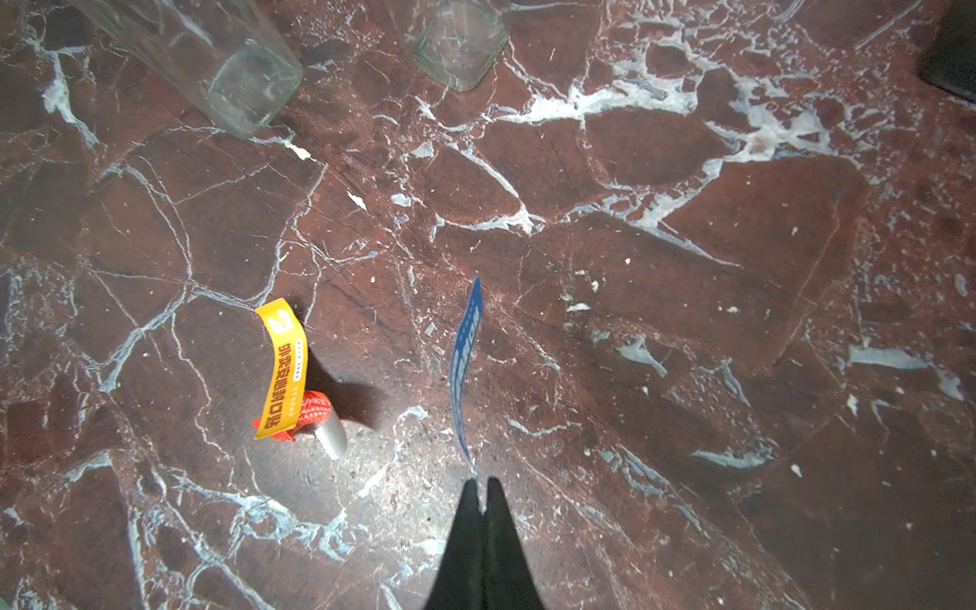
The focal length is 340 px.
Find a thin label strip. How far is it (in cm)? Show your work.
Location: (282, 405)
Edges: (280, 431), (281, 298)
Apparent span = √((281 − 280)² + (431 − 298)²) = 133 px
Physical span ≈ 6.9 cm
Distance from the camera = focal length × physical span ÷ apparent span = 340 × 6.9 ÷ 133 = 17.6 cm
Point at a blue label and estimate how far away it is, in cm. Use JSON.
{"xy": [476, 303], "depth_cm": 19.1}
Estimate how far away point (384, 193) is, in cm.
20.9
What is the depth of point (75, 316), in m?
0.223
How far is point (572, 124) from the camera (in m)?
0.202
